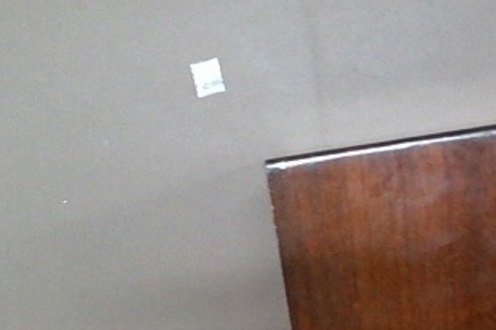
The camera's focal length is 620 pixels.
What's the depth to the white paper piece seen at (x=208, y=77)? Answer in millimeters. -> 546 millimeters
